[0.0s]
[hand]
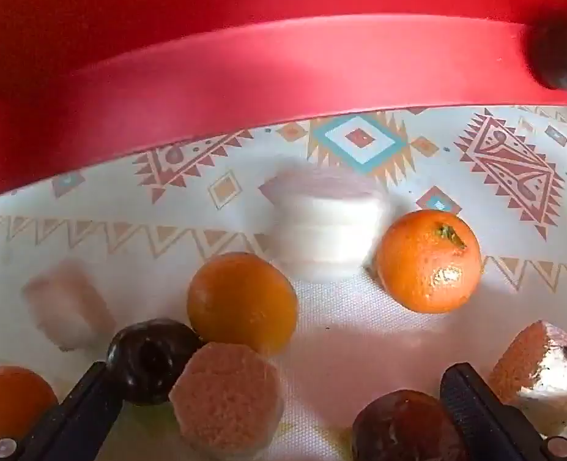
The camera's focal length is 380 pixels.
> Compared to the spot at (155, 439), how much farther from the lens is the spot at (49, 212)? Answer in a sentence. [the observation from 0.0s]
Depth-wise, the spot at (49, 212) exceeds the spot at (155, 439) by 62 mm.
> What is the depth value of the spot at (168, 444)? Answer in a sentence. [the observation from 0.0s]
The spot at (168, 444) is at a depth of 99 mm.
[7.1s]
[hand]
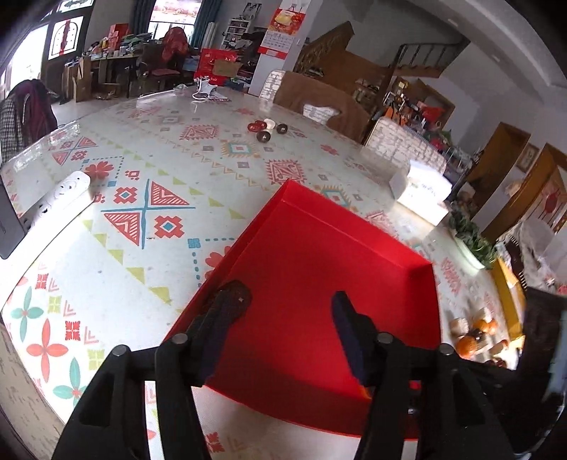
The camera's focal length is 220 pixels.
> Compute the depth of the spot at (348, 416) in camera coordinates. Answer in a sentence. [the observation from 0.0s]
The spot at (348, 416) sits 106 mm from the camera.
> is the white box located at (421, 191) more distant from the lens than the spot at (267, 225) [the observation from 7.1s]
yep
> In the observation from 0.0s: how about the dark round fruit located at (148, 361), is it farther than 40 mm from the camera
yep
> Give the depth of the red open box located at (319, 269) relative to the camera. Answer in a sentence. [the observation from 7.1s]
The image puts the red open box located at (319, 269) at a depth of 228 mm.
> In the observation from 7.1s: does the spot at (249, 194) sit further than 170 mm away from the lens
yep
